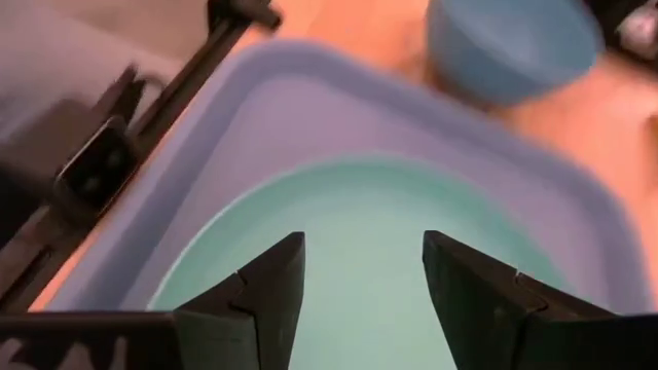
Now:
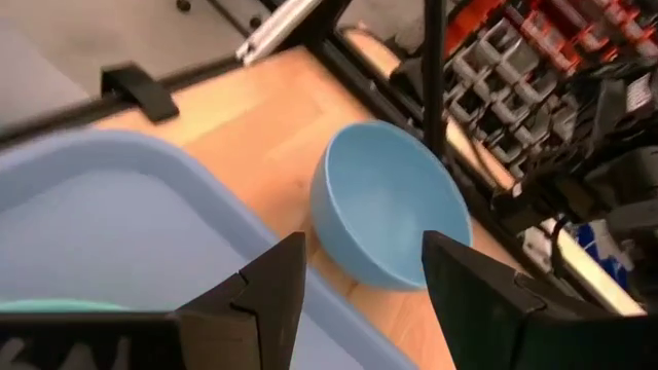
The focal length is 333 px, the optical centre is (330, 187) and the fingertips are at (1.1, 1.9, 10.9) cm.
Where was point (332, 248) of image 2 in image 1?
[462, 73]
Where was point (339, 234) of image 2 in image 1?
[472, 57]
